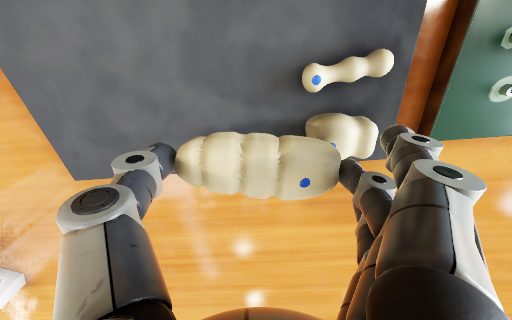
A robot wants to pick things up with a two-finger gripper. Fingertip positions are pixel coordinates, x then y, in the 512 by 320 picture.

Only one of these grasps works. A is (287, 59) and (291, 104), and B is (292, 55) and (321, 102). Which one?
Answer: B

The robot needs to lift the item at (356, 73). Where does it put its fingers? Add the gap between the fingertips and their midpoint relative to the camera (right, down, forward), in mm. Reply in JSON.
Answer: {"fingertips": [[342, 45], [343, 93]], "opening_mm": 42, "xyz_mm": [82, -84, 188]}

